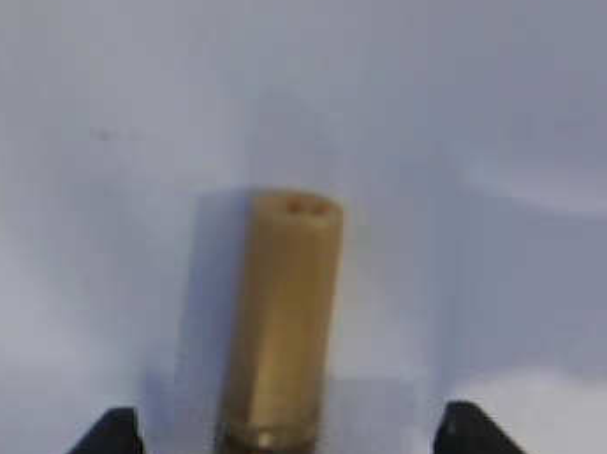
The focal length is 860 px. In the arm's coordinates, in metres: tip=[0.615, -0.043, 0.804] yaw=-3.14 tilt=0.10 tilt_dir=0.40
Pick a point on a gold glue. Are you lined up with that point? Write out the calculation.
Gold glue: at (273, 442)
Spot straight below the gripper: (282, 429)
Error right in the image ≈ 0.000 m
Error up in the image ≈ 0.002 m
Image right, in the arm's axes = (cos(yaw), sin(yaw)) = (cos(-3.14), sin(-3.14)) = (-1.000, -0.002)
Image up, in the arm's axes = (-sin(yaw), cos(yaw)) = (0.002, -1.000)
Move = error right · image right + error up · image up = 0.000 · (-1.000, -0.002) + 0.002 · (0.002, -1.000) = (0.000, -0.002) m
Goal = tip + move = (0.615, -0.043) + (0.000, -0.002) = (0.615, -0.045) m
Distance to move = √(0.000² + (-0.002)²) = 0.002 m
Lined up (within 0.02 m)? 0.002 < 0.02, so yes
